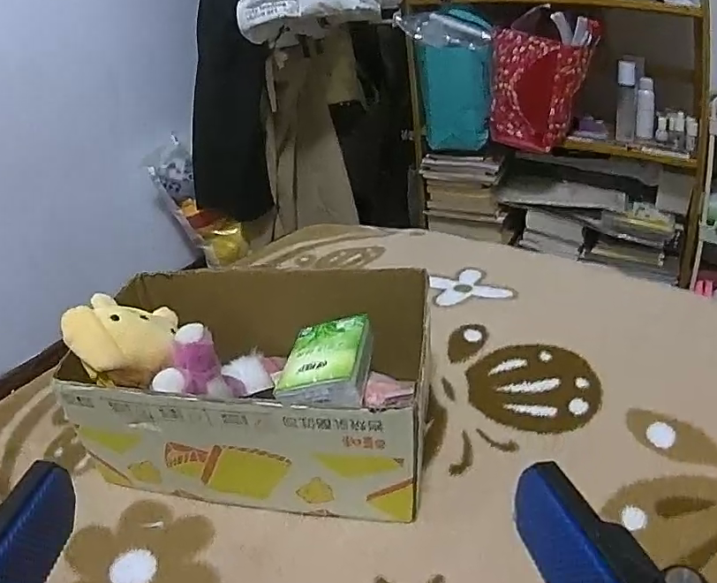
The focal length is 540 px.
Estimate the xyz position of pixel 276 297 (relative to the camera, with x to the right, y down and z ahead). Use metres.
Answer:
(-0.065, 0.004, 0.430)

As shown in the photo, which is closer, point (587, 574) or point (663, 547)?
point (587, 574)

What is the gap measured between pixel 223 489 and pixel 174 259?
1238 mm

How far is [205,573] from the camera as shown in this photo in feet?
1.012

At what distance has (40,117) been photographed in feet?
3.486

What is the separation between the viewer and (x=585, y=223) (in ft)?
3.954

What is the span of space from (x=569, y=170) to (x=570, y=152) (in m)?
0.067

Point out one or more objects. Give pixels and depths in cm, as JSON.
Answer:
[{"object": "flowered beige blanket", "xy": [607, 433], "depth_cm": 38.5}, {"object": "green tissue pack", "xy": [328, 358], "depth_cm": 34.5}, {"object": "yellow plush", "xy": [116, 336], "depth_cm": 33.7}, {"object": "cardboard box", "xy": [262, 459], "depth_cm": 32.3}, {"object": "pink plush", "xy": [196, 367], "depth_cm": 33.9}]

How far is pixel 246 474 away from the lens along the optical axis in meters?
0.335

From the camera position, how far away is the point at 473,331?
51.2cm

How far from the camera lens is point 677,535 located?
29.5 centimetres

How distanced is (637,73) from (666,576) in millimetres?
1257

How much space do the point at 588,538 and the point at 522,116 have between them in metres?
1.128

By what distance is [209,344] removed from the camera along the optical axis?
1.126 feet

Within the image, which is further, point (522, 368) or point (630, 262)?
point (630, 262)

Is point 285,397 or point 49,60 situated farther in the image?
point 49,60

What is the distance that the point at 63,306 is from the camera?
1232 millimetres

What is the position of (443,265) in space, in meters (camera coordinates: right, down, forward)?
(0.103, -0.032, 0.652)
